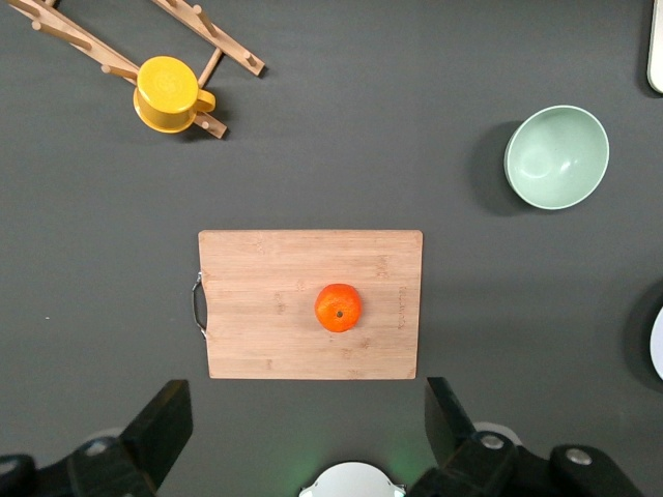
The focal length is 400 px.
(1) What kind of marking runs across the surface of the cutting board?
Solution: The cutting board has a light wood grain pattern.
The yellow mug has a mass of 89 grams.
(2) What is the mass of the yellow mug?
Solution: The yellow mug has a mass of 89 grams.
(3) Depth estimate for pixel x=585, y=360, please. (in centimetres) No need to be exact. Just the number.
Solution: 65
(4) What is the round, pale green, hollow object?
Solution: It is a bowl.
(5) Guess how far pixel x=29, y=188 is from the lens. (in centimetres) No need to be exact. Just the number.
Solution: 59
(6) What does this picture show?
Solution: A gripper is above a dark grey surface holding a cutting board with an orange fruit on it, a pale green bowl, and a yellow mug on a wooden rack.
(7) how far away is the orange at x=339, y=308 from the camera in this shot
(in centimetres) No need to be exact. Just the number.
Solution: 56
